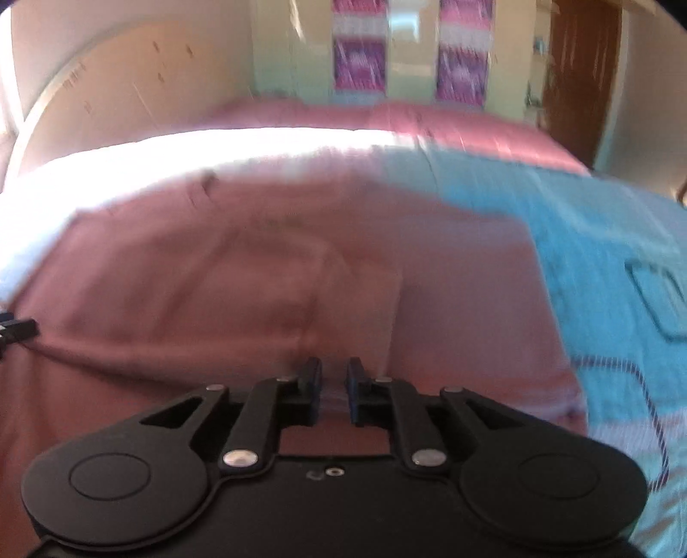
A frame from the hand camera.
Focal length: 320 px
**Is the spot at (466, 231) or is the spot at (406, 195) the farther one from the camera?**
the spot at (406, 195)

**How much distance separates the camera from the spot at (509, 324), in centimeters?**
20.1 cm

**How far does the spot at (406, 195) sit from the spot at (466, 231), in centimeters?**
7.8 cm

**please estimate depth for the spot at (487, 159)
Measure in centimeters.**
39.6 cm

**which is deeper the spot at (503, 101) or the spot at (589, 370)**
the spot at (503, 101)

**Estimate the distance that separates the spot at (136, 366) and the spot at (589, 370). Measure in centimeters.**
30.9 cm

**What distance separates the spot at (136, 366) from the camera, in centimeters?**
17.9 cm

